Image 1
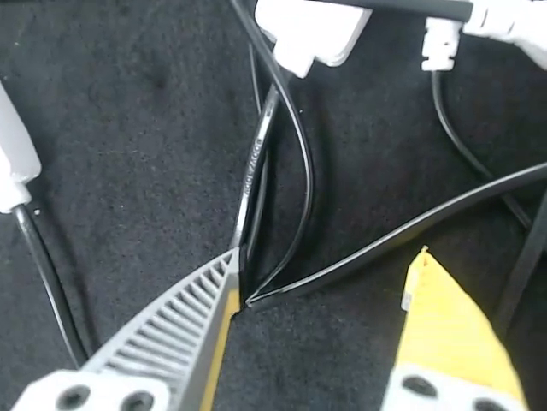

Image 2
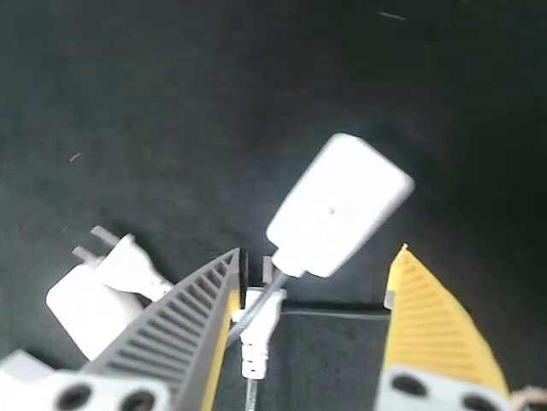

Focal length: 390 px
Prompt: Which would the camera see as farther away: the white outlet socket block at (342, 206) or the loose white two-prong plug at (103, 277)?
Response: The loose white two-prong plug.

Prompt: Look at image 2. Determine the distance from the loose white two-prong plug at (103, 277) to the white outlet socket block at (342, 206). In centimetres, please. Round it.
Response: 12 centimeters.

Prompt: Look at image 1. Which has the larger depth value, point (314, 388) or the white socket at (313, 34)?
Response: Point (314, 388).

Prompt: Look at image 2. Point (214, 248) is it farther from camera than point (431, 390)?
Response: Yes.

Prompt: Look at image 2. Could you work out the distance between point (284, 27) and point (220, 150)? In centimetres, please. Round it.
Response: 6 centimeters.

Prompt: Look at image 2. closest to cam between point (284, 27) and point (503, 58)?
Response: Point (503, 58).

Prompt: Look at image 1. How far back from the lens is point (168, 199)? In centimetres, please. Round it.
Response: 14 centimeters.

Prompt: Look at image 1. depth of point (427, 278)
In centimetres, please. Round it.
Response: 11 centimeters.

